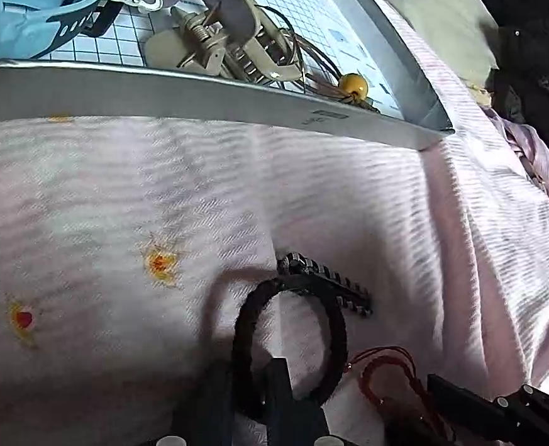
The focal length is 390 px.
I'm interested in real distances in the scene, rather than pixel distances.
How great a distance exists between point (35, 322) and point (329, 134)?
17.2 cm

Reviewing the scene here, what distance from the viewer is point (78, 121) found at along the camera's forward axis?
0.374 ft

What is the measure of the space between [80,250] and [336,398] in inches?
3.96

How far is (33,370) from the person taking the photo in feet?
0.251

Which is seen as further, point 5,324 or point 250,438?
point 250,438

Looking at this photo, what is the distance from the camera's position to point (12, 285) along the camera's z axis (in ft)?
0.271

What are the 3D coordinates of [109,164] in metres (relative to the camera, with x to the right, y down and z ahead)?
(-0.053, -0.020, 0.116)

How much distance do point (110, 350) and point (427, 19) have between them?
2.917 feet

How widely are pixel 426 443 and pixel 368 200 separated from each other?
12.6cm

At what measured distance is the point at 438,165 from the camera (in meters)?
0.288

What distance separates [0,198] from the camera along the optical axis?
0.089 metres

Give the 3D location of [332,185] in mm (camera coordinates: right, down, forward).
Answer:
(29, -19, 190)

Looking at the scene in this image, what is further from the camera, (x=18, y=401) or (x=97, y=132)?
(x=97, y=132)

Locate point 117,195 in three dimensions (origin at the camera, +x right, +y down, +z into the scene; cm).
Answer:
(-4.9, -0.9, 11.4)

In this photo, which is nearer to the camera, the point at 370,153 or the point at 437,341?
the point at 437,341

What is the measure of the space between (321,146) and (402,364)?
0.377ft

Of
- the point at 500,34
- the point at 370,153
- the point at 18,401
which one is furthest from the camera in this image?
the point at 500,34

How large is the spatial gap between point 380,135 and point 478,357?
5.94 inches

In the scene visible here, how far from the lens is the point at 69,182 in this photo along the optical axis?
0.105 m

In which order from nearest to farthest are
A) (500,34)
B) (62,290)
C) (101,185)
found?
(62,290) < (101,185) < (500,34)

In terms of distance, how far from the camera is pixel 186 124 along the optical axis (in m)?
0.144

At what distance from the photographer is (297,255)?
0.484 ft

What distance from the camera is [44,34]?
0.094 meters
